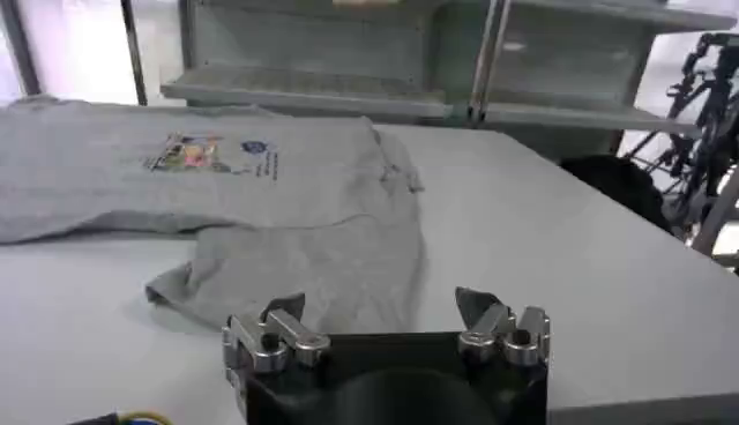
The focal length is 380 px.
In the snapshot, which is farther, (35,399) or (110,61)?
(110,61)

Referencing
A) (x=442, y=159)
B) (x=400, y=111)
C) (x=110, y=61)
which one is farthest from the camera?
(x=110, y=61)

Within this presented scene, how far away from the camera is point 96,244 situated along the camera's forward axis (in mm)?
294

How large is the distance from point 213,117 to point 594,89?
1.707 meters

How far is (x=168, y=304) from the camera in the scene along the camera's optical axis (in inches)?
9.63

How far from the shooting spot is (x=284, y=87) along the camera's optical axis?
49.31 inches

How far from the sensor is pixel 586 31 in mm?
1587

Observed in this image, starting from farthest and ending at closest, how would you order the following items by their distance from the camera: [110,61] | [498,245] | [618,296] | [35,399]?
[110,61]
[498,245]
[618,296]
[35,399]

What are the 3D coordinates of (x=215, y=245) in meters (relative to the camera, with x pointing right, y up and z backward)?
(-0.123, -0.020, -0.296)

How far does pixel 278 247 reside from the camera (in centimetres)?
30.9

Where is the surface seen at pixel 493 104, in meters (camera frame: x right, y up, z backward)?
(0.430, 0.414, -1.372)

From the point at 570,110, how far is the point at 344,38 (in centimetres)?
91.1

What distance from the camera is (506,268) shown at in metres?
0.323

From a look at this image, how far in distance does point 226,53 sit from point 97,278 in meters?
1.400

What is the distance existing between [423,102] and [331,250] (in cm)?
108.2

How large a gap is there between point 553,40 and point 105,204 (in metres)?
1.753

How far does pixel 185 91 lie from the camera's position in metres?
1.123

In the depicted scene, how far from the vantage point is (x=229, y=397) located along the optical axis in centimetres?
19.2

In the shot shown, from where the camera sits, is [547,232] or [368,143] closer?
[547,232]

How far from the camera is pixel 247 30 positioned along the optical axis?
140.8 centimetres

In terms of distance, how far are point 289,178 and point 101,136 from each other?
27.9cm

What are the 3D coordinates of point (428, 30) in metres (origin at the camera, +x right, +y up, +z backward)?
(0.216, 0.743, -1.496)

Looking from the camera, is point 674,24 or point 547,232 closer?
point 547,232
